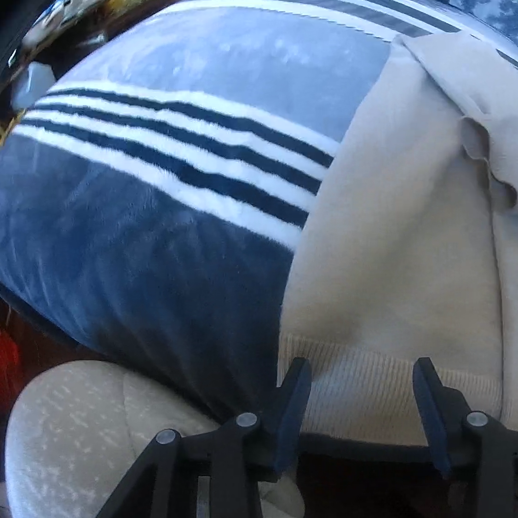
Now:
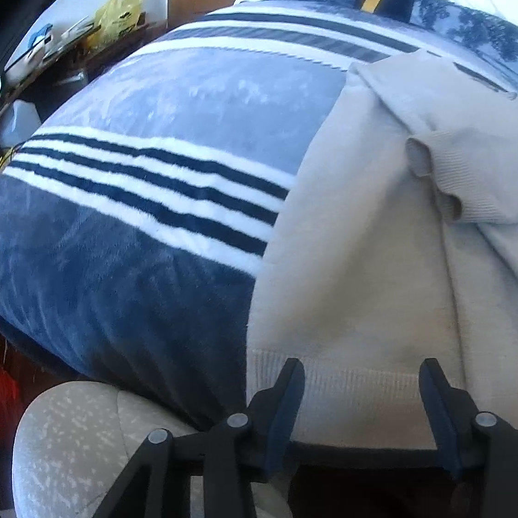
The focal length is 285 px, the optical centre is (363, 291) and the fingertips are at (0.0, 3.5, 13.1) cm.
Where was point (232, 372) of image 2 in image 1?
[260, 358]
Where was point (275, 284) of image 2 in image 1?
[316, 261]
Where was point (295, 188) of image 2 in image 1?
[340, 156]
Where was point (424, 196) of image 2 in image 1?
[473, 181]
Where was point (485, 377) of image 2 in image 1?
out of view
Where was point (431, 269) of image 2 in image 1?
[478, 259]
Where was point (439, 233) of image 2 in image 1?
[488, 222]
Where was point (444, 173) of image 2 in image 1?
[500, 160]
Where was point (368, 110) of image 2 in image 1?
[416, 84]
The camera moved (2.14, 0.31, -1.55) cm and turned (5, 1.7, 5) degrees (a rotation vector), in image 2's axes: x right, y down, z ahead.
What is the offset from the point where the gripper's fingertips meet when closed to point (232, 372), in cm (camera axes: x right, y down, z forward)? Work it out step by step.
Same point in image 1: (260, 358)
Lens distortion: too large to triangulate
Estimated depth ≈ 14.0 cm
Right of the camera ≈ -7.2 cm
Down from the camera ≈ 4.5 cm
From the fingertips = (right, down, depth) - fingertips = (-7.2, 4.5, 14.0) - (0.0, 3.5, 13.1) = (-7.2, 1.0, 0.9) cm
Would the fingertips close on that exact spot? no
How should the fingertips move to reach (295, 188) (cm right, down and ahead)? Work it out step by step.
Same point in image 1: (340, 156)
Lens distortion: too large to triangulate
Estimated depth ≈ 18.6 cm
Right of the camera ≈ -4.8 cm
Down from the camera ≈ -7.2 cm
From the fingertips = (right, down, depth) - fingertips = (-4.8, -7.2, 18.6) - (0.0, 3.5, 13.1) = (-4.8, -10.7, 5.5) cm
Would the fingertips close on that exact spot? no
